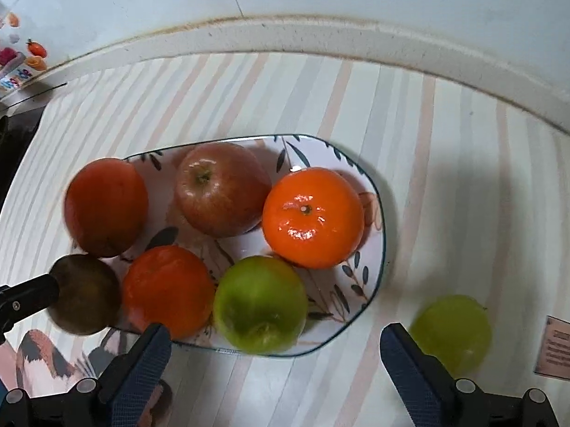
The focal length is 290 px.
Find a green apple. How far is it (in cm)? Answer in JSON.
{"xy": [259, 303], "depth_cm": 14.1}
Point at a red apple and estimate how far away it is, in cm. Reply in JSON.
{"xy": [221, 188], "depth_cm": 16.1}
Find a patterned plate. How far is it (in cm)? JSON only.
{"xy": [374, 229], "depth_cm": 17.3}
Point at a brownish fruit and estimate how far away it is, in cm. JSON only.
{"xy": [84, 294], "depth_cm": 16.5}
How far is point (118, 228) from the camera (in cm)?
18.8
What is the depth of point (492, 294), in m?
0.166
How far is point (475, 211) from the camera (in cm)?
18.3
